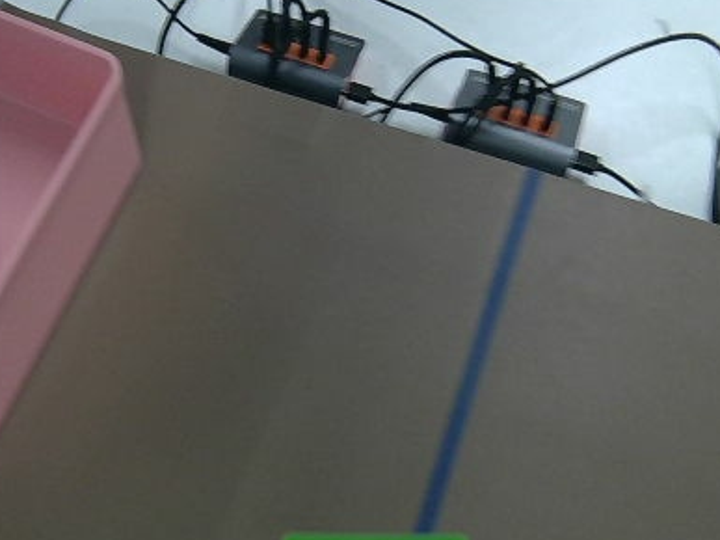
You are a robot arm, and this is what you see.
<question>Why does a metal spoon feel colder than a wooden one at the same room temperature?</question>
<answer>Metal conducts heat away from your hand faster than wood does.</answer>
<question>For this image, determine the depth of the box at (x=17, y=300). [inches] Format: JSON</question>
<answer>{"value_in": 17.3}</answer>
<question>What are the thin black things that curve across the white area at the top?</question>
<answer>Cables</answer>
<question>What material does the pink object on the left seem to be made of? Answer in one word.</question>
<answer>Plastic</answer>
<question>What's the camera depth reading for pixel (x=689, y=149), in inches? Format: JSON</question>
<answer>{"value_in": 26.4}</answer>
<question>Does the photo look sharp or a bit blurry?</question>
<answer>A bit blurry</answer>
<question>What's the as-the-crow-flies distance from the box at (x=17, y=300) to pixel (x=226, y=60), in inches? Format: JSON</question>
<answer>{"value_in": 12.4}</answer>
